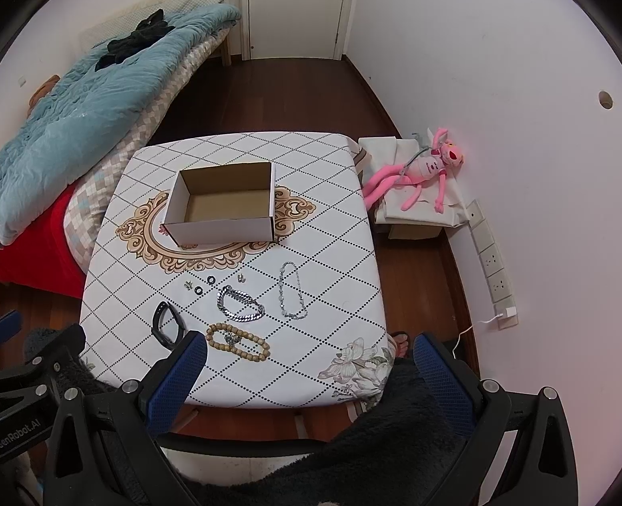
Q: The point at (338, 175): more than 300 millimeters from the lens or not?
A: yes
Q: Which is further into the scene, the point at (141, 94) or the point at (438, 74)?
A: point at (438, 74)
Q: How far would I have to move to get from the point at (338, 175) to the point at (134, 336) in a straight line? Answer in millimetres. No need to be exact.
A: 490
